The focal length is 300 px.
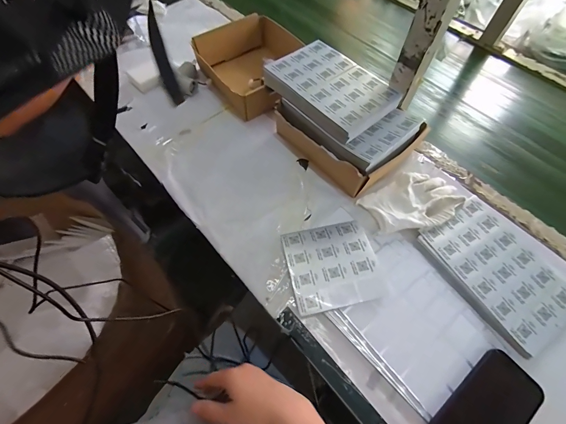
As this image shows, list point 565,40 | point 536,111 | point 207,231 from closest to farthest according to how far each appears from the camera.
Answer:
point 207,231
point 565,40
point 536,111

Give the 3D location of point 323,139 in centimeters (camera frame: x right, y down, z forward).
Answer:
(6.7, -12.1, 48.8)

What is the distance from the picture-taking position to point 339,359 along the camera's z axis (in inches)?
15.45

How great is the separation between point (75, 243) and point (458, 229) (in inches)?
36.84

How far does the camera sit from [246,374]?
0.36m

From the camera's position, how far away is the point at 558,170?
1.04m

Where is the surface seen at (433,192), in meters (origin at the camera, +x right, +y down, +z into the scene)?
(0.260, -0.034, 0.510)

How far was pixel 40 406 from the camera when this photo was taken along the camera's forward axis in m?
0.54

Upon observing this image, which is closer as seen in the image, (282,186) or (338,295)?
(338,295)

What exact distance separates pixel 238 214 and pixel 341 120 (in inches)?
8.77

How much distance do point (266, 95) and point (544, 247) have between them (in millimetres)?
534

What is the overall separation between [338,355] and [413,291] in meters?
0.14

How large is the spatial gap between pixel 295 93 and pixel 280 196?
0.17 meters

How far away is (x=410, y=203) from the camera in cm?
49.7

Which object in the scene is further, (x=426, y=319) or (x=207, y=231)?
(x=207, y=231)

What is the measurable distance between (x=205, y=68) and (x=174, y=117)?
0.12 meters

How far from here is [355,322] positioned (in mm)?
407

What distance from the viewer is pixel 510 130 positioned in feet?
3.78

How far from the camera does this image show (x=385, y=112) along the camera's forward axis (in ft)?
1.61

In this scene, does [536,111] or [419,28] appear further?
[536,111]

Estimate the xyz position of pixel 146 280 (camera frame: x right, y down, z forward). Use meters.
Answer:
(-0.337, 0.169, 0.725)

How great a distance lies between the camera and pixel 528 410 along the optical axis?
0.36 m

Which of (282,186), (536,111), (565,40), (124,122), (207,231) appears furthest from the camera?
(536,111)
